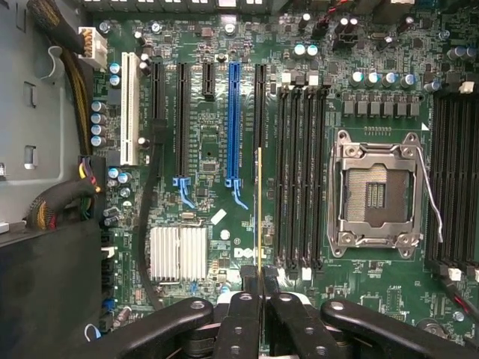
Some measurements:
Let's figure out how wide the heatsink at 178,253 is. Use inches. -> about 1.7 inches
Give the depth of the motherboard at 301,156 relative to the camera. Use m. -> about 0.236 metres
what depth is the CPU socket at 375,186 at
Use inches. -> about 9.3 inches
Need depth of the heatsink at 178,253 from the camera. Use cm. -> about 23.4 centimetres
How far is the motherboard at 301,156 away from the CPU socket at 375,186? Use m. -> about 0.064 metres
